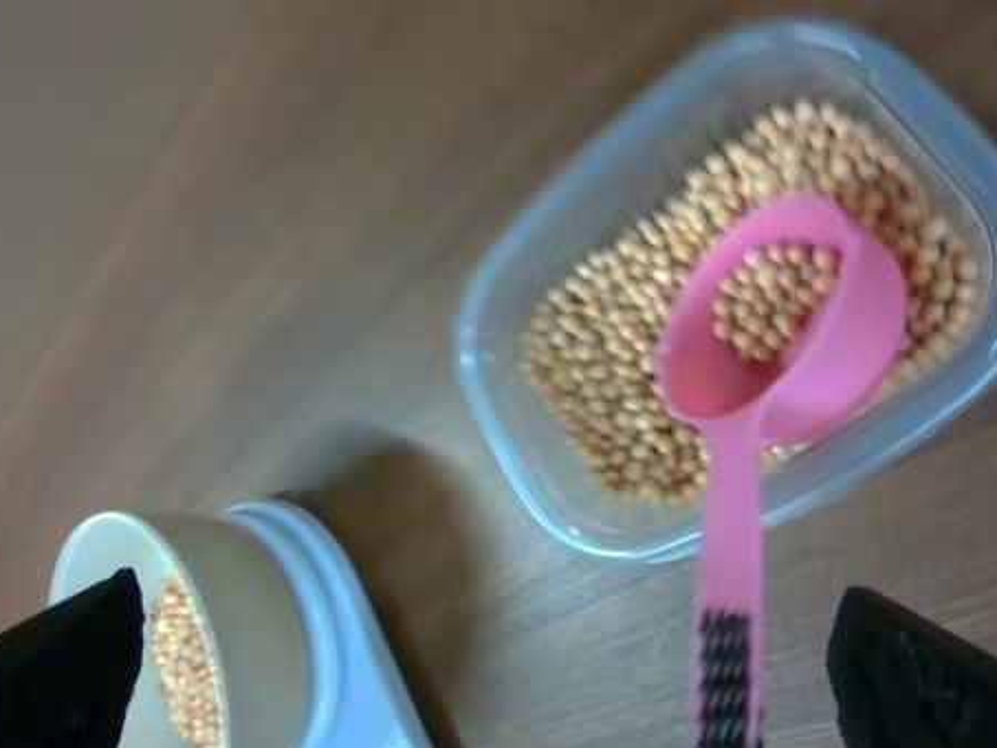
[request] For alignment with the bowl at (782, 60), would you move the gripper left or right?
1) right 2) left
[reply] 1)
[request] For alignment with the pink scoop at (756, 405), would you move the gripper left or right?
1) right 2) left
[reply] 1)
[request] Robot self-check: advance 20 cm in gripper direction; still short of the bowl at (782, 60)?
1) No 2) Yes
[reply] 1)
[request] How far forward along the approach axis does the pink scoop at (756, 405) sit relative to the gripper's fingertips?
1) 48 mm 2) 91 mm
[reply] 2)
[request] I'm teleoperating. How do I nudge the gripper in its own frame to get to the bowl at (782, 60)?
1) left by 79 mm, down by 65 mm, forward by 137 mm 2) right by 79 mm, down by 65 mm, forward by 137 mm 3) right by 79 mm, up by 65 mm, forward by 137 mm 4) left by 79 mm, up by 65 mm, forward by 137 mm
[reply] 3)
